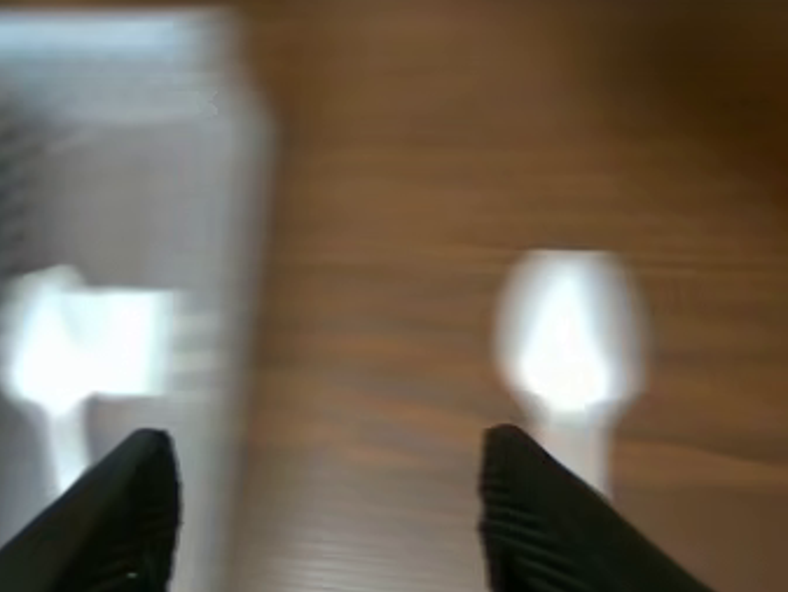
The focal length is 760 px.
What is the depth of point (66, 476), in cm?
32.2
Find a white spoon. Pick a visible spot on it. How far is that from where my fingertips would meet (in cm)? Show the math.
Where the fingertips would meet: pixel (314, 488), depth ≈ 9.5 cm
White spoon: pixel (569, 310), depth ≈ 29.5 cm
Forward = object depth - fingertip depth = 29.5 - 9.5 = 20.0 cm
Right of the fingertips ≈ 9.9 cm
Down from the fingertips ≈ 0.4 cm
Total distance = sqrt(forward^2 + right^2 + down^2) = sqrt(20.0^2 + 9.9^2 + 0.4^2) = 22.3 cm
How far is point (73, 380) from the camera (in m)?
0.329
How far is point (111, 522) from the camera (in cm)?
7.4
